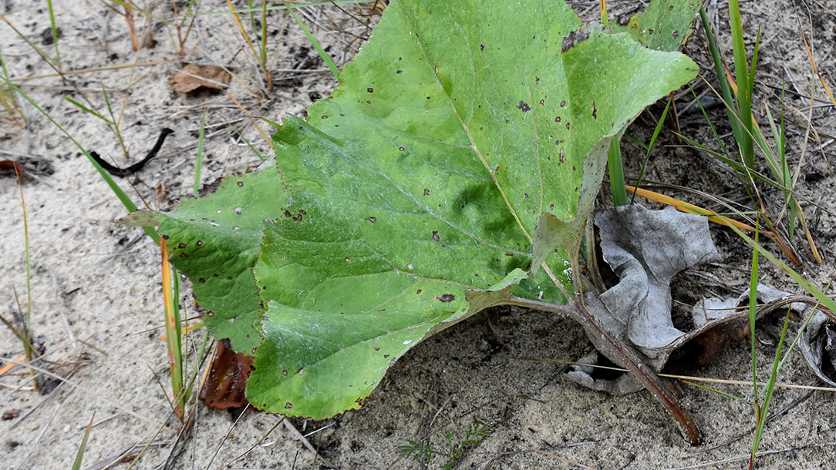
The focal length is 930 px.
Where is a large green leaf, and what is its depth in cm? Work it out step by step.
Pixel: (439, 182)
Edge pixels: (251, 398), (578, 20)
Size in pixels = √((578 − 251)² + (398 − 20)²) = 500 px
Physical size ≈ 18.4 cm
Distance = focal length × physical size ÷ size in pixels = 930 × 18.4 ÷ 500 = 34.2 cm
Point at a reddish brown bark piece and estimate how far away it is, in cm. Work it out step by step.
Pixel: (226, 378)
Edge pixels: (222, 408), (228, 344)
Size in pixels = √((228 − 222)² + (408 − 344)²) = 64 px
Physical size ≈ 2.6 cm
Distance = focal length × physical size ÷ size in pixels = 930 × 2.6 ÷ 64 = 37.8 cm
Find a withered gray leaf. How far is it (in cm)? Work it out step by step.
Pixel: (644, 280)
Edge pixels: (616, 392), (665, 209)
Size in pixels = √((665 − 616)² + (392 − 209)²) = 189 px
Physical size ≈ 7.5 cm
Distance = focal length × physical size ÷ size in pixels = 930 × 7.5 ÷ 189 = 36.9 cm
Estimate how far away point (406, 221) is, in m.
0.344
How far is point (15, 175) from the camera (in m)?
0.465
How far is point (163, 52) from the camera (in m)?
0.509
